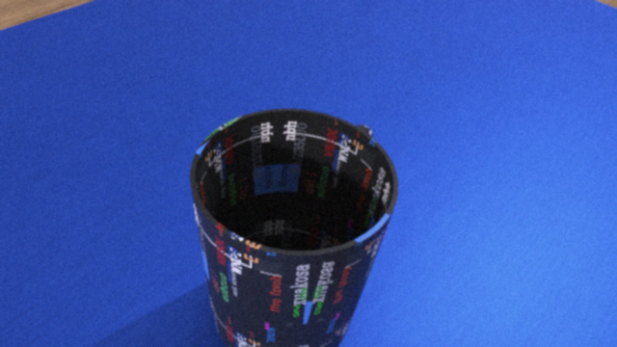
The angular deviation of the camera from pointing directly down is 46°.
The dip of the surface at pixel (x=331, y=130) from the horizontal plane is 88°.
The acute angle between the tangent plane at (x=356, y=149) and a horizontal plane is 88°.
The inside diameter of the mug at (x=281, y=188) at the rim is 0.09 metres.
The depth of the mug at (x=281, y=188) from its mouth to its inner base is 0.12 metres.
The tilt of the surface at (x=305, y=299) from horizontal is 87°.
